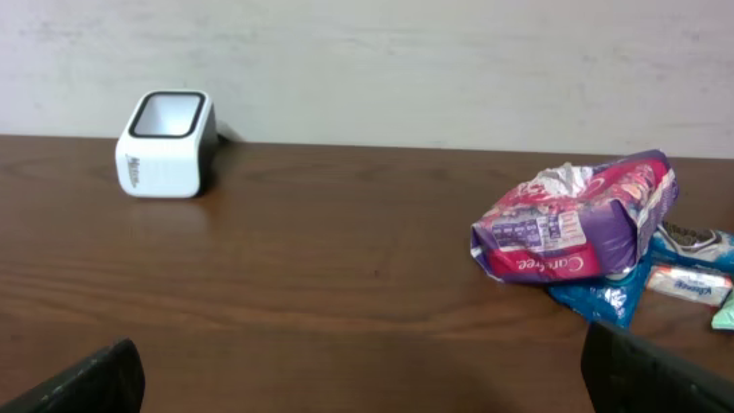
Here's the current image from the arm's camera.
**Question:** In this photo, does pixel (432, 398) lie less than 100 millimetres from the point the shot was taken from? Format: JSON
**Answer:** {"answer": false}

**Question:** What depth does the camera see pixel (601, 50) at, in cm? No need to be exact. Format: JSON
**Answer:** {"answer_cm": 55}

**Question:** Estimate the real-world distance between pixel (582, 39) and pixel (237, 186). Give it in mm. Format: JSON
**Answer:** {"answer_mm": 458}

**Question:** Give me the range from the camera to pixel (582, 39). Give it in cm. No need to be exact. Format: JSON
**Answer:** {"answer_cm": 55}

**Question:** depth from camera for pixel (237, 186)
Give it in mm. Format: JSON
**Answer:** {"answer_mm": 502}

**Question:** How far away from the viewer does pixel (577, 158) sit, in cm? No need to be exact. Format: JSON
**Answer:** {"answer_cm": 61}

